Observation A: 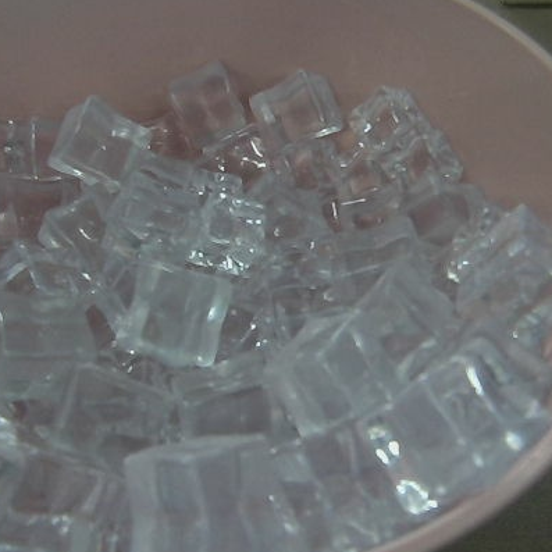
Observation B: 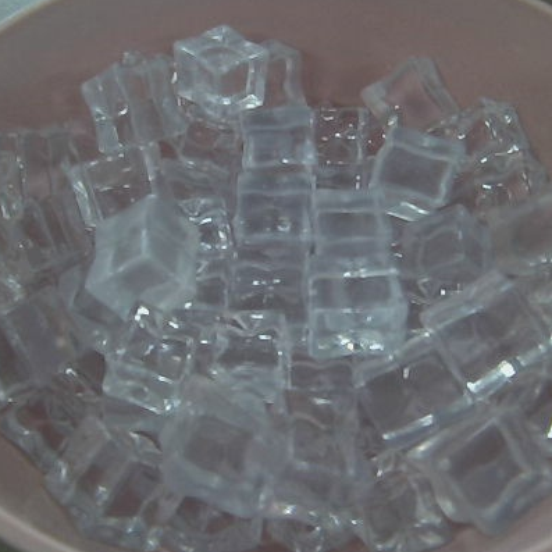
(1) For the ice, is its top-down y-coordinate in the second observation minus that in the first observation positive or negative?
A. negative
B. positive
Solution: B
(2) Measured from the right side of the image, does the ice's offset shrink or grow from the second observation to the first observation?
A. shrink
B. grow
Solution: B
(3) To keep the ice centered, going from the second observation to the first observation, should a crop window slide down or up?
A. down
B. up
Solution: B
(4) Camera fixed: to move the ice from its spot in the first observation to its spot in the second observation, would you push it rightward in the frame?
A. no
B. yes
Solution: B
